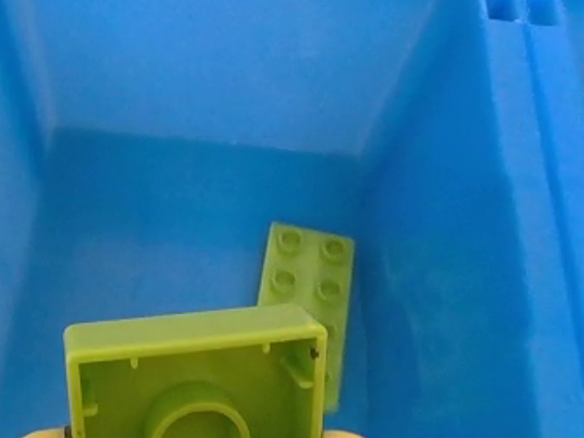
camera range to the divider at x=508, y=152 (inches): 6.4
the spot at x=436, y=248-the green brick at x=197, y=396 closer to camera: green brick at x=197, y=396
sensor-to-spot at x=189, y=388 distance (inches): 3.3
range to the spot at x=183, y=180 (inches): 10.6
depth to the spot at x=454, y=88 (inches): 7.7
the spot at x=101, y=102 camera distance (inches): 10.1
